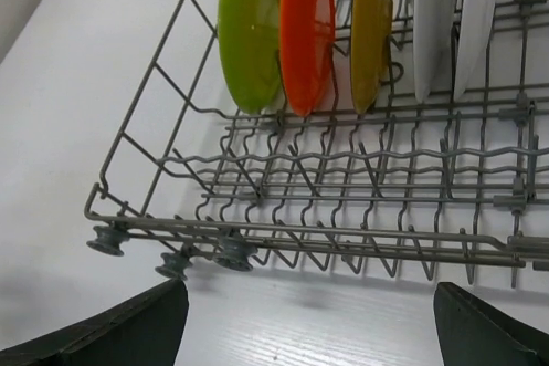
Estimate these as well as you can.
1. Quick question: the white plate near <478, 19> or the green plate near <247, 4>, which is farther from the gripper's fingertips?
The green plate.
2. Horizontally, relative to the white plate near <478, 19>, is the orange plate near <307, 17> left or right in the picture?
Left.
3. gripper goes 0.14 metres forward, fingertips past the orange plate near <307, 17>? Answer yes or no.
No.
